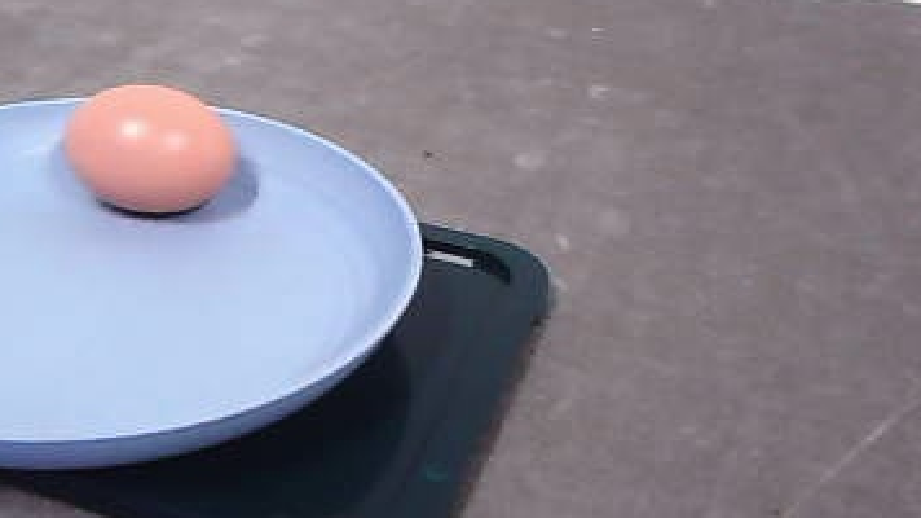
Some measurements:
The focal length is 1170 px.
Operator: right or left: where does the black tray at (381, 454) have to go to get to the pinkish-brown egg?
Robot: left
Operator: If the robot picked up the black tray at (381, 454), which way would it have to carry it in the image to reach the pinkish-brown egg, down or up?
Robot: up
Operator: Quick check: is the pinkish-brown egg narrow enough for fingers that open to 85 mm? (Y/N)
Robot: Y.
